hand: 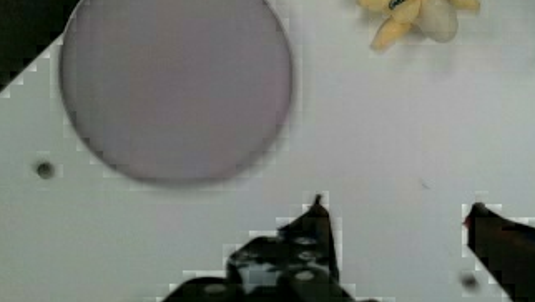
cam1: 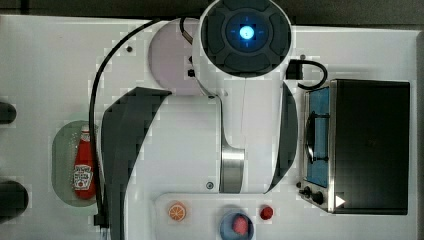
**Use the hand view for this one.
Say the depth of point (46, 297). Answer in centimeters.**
57.6 centimetres

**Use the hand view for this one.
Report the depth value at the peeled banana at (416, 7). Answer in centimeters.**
52.8 centimetres

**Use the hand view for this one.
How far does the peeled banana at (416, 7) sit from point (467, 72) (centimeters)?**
9.6 centimetres

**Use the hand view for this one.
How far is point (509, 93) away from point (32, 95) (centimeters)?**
52.5 centimetres

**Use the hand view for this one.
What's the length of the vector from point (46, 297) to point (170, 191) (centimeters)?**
17.4 centimetres

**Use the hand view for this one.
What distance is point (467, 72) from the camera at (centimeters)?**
55.4 centimetres

